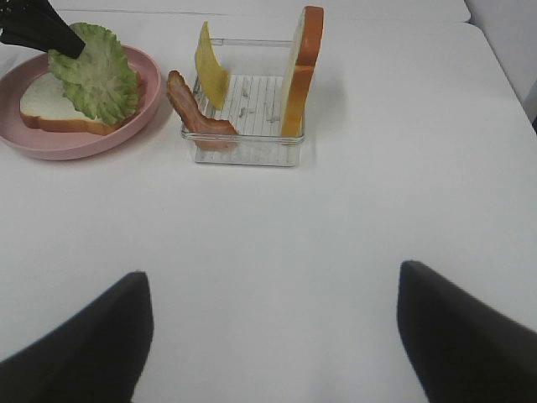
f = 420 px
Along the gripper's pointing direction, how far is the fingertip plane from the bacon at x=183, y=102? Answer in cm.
I'd say 34.4 centimeters.
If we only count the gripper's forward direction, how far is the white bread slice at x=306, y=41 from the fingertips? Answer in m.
Something like 0.329 meters.
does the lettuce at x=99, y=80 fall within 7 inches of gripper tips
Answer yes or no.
No.
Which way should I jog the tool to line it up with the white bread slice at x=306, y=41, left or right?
Easy: right.
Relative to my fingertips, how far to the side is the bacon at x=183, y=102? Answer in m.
Close to 0.082 meters left.
